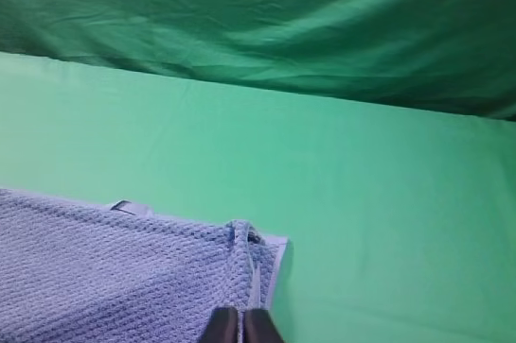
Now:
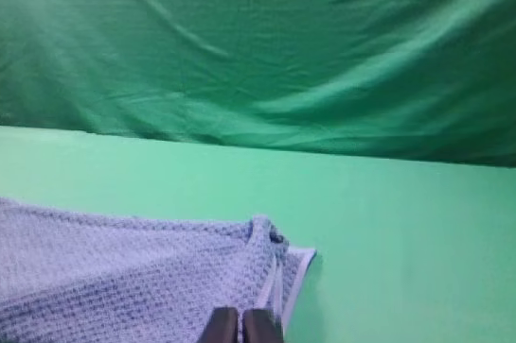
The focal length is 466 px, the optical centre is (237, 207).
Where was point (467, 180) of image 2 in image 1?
[427, 133]
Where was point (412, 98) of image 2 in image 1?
[385, 41]
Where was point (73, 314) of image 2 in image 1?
[94, 336]
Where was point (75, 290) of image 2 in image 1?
[91, 313]
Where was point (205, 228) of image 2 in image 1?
[192, 232]
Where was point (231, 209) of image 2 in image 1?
[210, 181]
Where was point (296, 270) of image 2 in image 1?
[272, 268]
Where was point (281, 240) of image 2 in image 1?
[258, 240]
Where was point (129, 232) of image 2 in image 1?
[123, 233]
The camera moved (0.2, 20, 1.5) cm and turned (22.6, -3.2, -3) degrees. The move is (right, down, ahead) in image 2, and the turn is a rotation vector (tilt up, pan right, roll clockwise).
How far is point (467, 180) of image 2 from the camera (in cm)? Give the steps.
In image 1: (427, 133)
Lens distortion: small
Without the rotation = (427, 133) rotated by (-22.6, 3.2, 3) degrees = (461, 331)
Disparity in y = 331 - 180 = 151 px
Pixels from centre = 331 - 207 = 124 px
Depth = (focal length * move down - pixels from centre * move ahead) / disparity = (466 * 20 - 124 * 1.5) / 151 = (9320 - 186) / 151 = 9134 / 151 = 60.5 cm
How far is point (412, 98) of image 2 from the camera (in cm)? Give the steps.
In image 1: (385, 41)
Lens distortion: small
Without the rotation = (385, 41) rotated by (-22.6, 3.2, 3) degrees = (409, 238)
Disparity in y = 238 - 98 = 140 px
Pixels from centre = 238 - 207 = 31 px
Depth = (focal length * move down - pixels from centre * move ahead) / disparity = (466 * 20 - 31 * 1.5) / 140 = (9320 - 46.5) / 140 = 9273.5 / 140 = 66.2 cm
